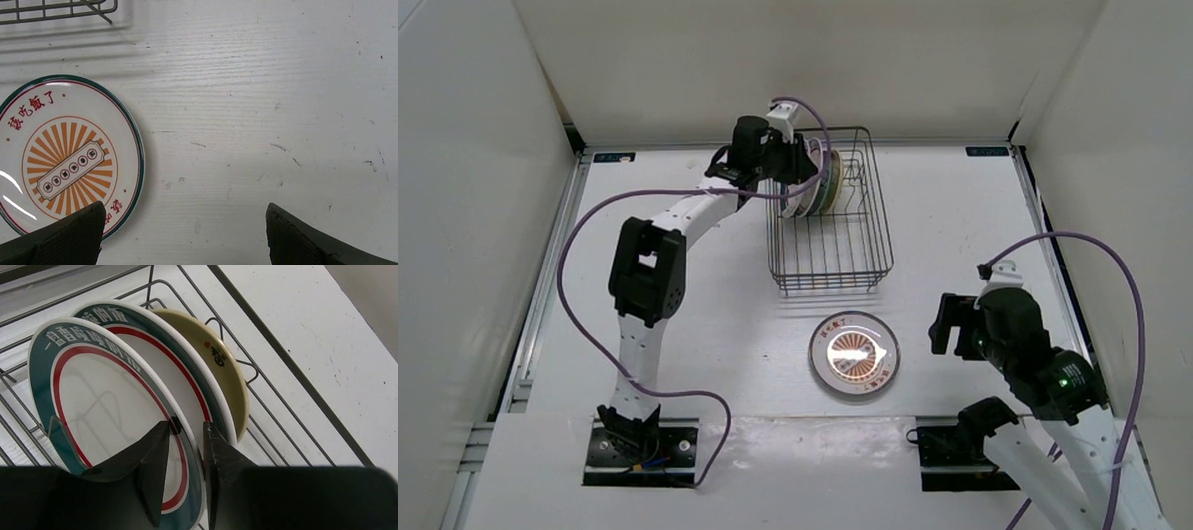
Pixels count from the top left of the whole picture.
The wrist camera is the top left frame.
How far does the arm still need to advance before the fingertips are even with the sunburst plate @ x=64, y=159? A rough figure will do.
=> roughly 13 cm
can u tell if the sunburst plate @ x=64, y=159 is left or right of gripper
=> left
